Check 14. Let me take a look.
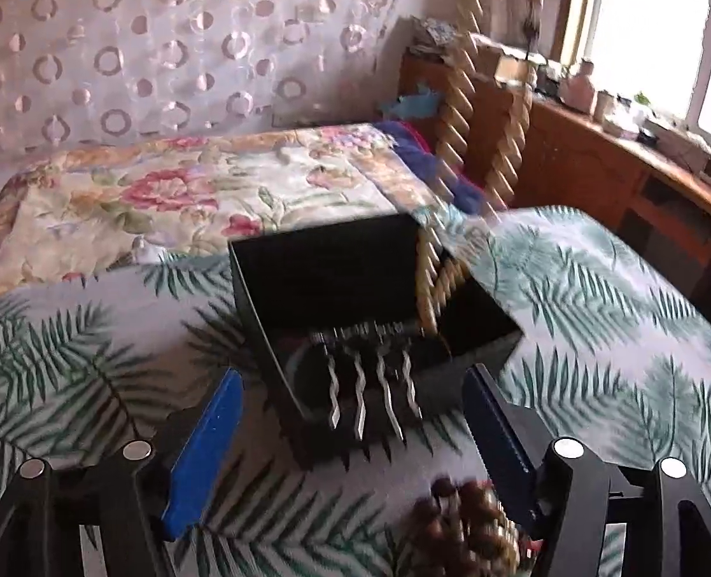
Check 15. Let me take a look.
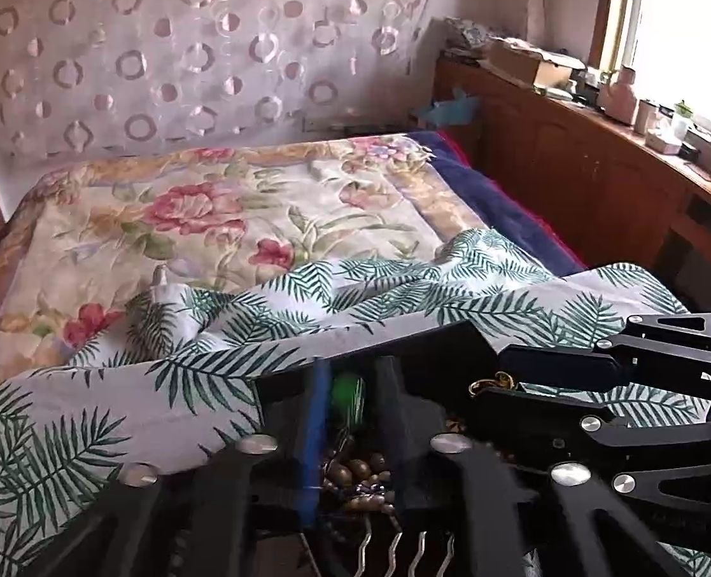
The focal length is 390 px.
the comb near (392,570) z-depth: 0.129 meters
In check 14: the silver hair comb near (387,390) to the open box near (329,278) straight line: 0.119 meters
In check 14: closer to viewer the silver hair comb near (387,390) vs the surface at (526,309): the silver hair comb near (387,390)
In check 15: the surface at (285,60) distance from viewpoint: 1.638 meters
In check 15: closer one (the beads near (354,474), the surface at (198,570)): the surface at (198,570)
